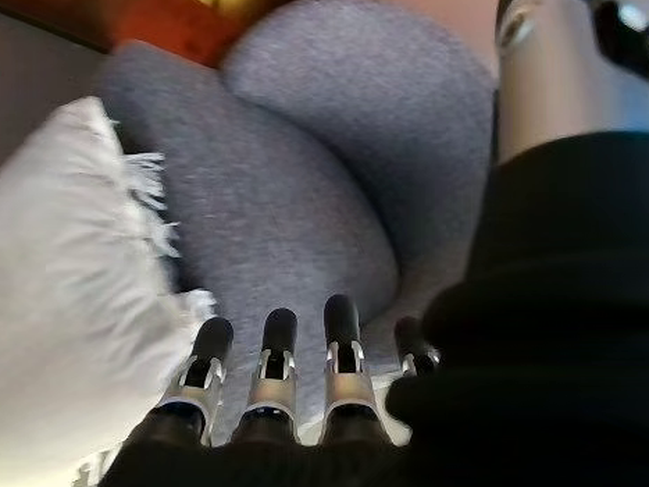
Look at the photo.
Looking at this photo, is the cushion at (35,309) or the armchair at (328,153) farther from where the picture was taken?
The armchair is the farther one.

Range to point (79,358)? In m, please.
Approximately 0.421 m.

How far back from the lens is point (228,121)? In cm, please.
Point (228,121) sits about 69.6 cm away.

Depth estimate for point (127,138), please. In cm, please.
Estimated at 58.8 cm.

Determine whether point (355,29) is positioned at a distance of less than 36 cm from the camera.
no

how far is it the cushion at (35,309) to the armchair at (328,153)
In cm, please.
Approximately 67.8 cm.

